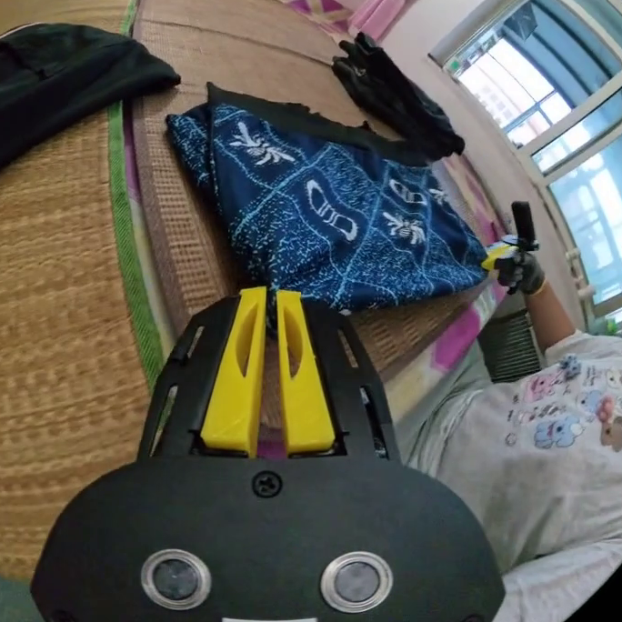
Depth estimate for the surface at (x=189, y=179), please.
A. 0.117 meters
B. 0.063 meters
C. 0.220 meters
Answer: C
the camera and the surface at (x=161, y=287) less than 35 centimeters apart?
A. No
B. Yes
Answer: B
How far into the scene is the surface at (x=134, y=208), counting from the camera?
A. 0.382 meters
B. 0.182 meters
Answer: B
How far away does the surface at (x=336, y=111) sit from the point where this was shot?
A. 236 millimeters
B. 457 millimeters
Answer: B
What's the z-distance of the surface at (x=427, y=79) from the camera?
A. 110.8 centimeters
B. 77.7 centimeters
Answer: A
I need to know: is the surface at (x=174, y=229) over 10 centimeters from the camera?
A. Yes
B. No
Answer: A
